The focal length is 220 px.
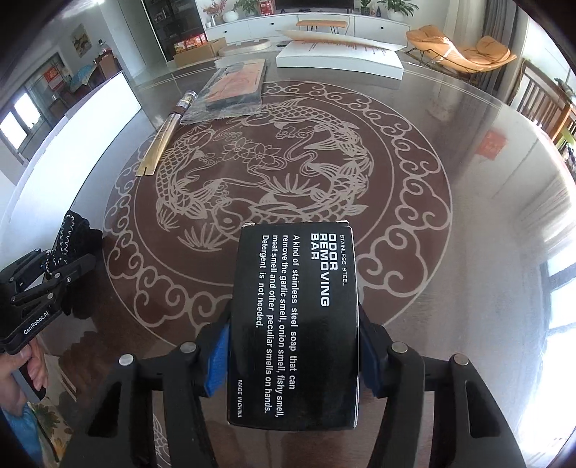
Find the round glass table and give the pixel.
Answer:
(468, 252)

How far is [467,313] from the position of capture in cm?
11.4

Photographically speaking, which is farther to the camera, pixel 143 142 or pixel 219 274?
pixel 143 142

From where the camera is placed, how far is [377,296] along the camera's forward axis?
5.07 inches

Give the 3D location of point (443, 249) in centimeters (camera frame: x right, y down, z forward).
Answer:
(11.2, 0.2, 13.5)

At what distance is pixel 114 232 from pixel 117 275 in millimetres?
52

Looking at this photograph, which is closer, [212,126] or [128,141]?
[212,126]

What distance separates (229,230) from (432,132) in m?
0.24

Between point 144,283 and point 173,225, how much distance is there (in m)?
0.06

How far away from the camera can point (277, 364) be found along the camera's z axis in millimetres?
89

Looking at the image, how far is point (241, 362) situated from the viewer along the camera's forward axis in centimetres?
9.0

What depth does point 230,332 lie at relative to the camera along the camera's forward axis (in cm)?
9.7

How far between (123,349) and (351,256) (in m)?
0.18

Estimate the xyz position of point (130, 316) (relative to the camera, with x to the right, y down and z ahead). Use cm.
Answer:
(-13.1, 5.7, 13.8)

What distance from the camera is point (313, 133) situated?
0.19 meters

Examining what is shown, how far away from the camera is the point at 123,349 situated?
0.13 metres

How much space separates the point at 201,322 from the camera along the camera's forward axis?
0.436 ft

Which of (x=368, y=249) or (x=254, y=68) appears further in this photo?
(x=254, y=68)
